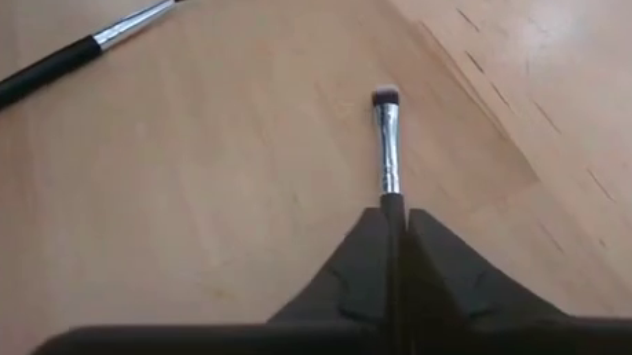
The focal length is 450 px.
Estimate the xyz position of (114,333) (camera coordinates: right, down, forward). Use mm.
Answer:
(-16, 12, 37)

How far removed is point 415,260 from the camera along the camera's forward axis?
0.281 feet

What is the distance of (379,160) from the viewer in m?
0.119

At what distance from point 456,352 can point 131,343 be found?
0.049 meters

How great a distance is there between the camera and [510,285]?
0.069 metres

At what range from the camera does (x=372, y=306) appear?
63 mm

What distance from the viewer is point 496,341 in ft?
0.175

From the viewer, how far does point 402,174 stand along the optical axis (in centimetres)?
11.6

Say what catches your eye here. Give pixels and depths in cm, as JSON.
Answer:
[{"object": "silver ferrule", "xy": [388, 186], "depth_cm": 11.4}, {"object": "thin dark makeup brush", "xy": [388, 142], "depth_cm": 12.0}]

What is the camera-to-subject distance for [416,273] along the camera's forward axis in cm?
8.5

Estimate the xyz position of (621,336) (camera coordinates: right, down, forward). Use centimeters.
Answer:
(2.5, 1.3, 3.4)

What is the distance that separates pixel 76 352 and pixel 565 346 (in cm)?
4.1

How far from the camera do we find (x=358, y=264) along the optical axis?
76 millimetres

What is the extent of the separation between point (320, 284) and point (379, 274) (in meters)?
0.010
